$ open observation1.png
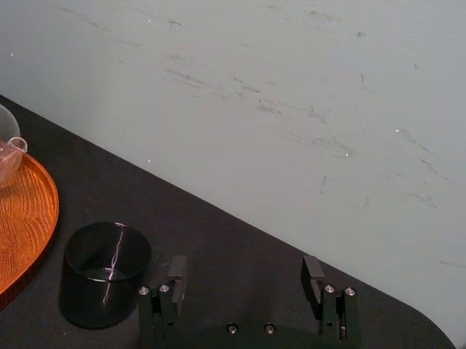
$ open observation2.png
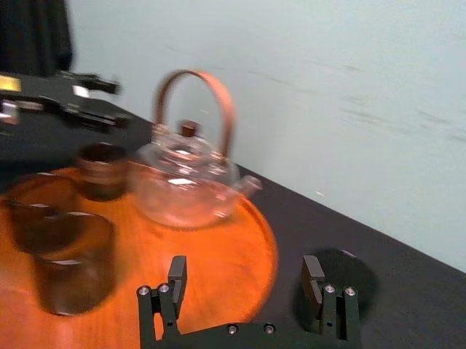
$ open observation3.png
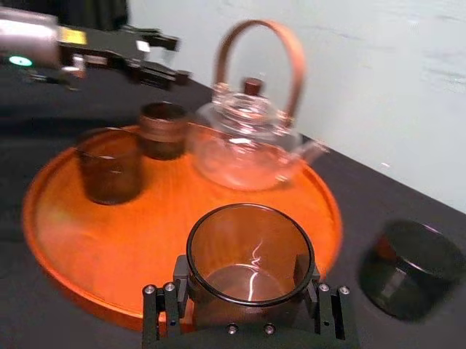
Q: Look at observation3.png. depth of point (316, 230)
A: 31.8 cm.
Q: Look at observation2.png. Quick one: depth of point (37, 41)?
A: 87.8 cm.
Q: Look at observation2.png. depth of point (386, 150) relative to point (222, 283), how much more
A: 13.0 cm.
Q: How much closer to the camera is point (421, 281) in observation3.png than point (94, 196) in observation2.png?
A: 16.2 cm.
